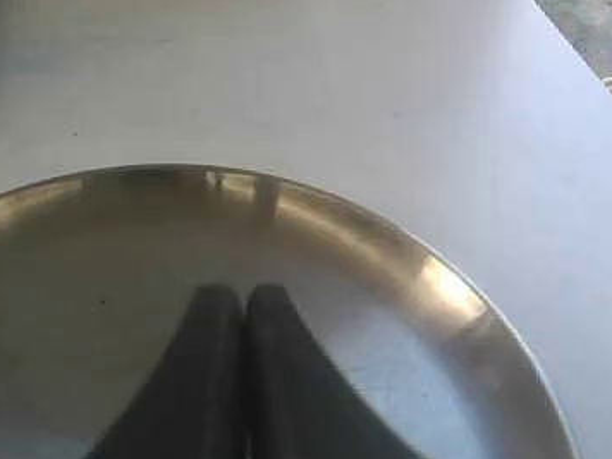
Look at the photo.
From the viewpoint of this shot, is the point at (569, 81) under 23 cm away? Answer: No.
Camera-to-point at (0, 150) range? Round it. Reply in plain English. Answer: Around 40 cm.
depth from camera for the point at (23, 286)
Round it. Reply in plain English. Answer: I'd say 33 cm.
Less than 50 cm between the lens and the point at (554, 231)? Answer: Yes.
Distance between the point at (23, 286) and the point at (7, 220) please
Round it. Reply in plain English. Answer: 3 cm or so.
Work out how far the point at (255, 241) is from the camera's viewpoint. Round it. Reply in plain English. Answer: 36 cm or so.
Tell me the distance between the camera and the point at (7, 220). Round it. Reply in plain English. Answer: Around 35 cm.
